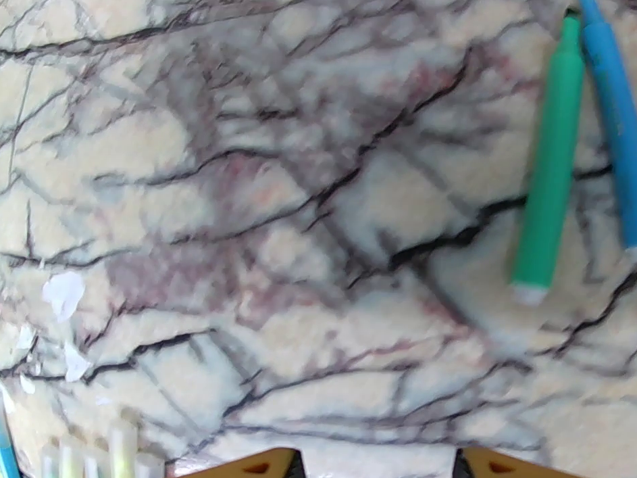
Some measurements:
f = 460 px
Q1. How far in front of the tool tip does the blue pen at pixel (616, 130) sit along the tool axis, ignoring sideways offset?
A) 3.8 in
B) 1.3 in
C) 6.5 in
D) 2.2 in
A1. A

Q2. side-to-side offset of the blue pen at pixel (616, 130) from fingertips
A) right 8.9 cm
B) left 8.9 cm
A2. A

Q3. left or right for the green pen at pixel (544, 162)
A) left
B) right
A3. B

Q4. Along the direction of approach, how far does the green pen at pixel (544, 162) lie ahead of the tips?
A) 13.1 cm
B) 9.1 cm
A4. B

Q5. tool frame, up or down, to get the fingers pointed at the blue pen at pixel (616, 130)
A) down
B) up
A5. B

